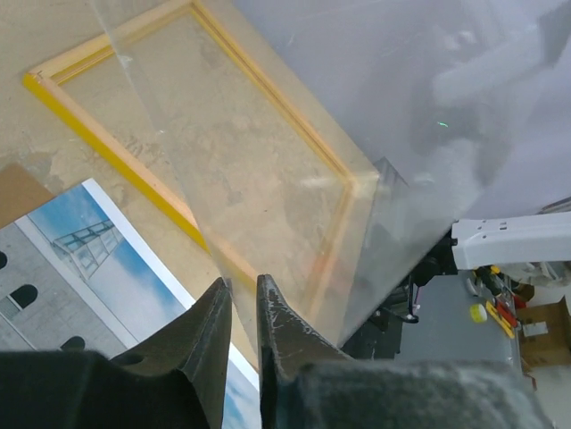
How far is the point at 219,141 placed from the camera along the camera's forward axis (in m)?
0.54

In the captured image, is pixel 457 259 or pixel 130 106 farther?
pixel 457 259

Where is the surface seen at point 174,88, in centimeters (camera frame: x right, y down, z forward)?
(-15.2, -17.3, 51.7)

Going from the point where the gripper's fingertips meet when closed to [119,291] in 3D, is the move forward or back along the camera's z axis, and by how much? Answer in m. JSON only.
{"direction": "forward", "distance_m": 0.216}

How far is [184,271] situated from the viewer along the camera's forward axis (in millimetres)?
425

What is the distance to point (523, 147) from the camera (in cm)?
74.8

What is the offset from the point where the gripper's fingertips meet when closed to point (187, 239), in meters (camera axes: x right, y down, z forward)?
(-0.099, 0.003, 0.296)

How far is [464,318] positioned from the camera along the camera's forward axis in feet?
2.80

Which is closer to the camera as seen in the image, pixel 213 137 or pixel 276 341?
pixel 276 341

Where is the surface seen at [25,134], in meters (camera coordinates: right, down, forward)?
(-0.253, -0.078, 0.357)

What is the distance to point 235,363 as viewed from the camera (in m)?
0.42

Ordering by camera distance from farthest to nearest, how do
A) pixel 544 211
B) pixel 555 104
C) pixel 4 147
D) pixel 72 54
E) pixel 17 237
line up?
pixel 544 211, pixel 555 104, pixel 72 54, pixel 4 147, pixel 17 237

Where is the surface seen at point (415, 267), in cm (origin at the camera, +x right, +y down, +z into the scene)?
(20.1, 8.3, 60.7)

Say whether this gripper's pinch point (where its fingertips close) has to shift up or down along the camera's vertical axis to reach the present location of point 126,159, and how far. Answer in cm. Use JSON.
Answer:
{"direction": "up", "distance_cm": 8.7}

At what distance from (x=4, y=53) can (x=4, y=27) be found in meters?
0.03

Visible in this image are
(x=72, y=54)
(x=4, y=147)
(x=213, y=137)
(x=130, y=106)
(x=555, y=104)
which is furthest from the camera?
(x=555, y=104)

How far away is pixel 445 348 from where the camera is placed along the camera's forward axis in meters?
0.76

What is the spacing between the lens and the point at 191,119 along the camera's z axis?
20.40 inches

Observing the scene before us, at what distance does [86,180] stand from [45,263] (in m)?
0.09

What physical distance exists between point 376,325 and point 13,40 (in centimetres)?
60.8

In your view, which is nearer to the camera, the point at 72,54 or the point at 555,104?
the point at 72,54

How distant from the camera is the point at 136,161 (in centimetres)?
42.3

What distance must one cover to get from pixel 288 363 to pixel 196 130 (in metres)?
0.48

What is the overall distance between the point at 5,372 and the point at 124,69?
51.1cm

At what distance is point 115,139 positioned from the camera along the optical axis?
0.41 meters

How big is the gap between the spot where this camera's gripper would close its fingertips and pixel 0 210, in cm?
28.8

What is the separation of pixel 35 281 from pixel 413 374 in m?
0.36
